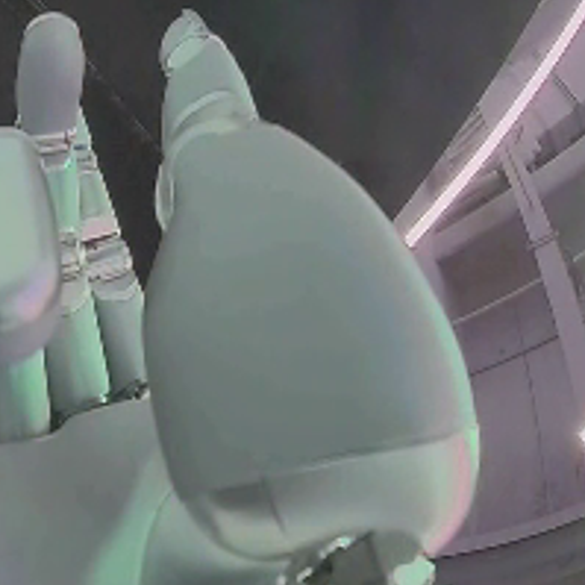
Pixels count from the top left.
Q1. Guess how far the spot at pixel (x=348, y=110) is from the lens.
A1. approximately 40.6 inches

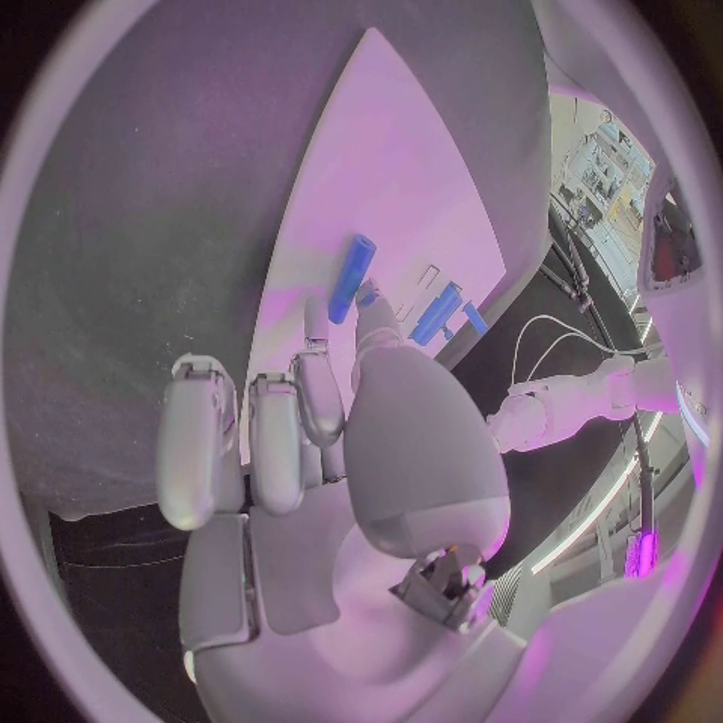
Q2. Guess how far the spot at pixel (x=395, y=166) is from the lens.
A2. approximately 3.6 inches

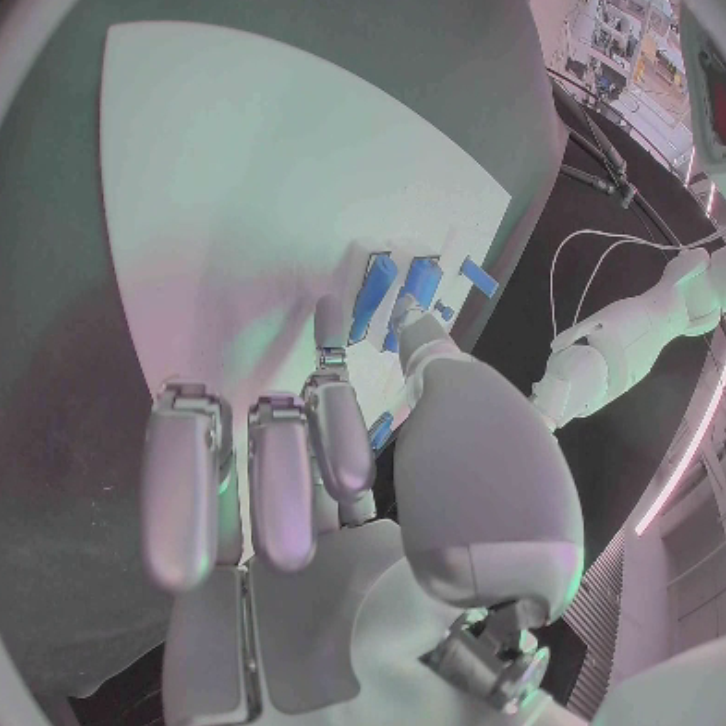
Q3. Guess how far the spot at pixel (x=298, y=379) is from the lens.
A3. approximately 6.4 inches

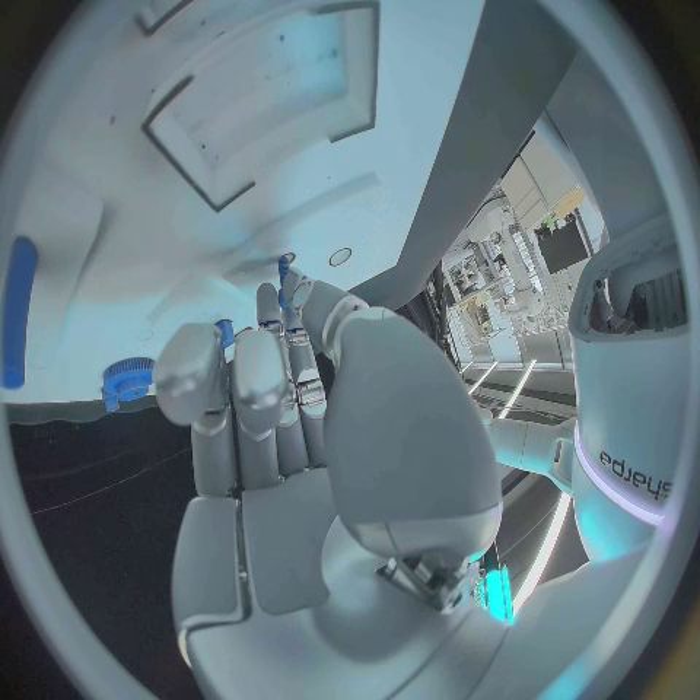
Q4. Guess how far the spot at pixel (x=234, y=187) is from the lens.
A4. approximately 2.2 inches

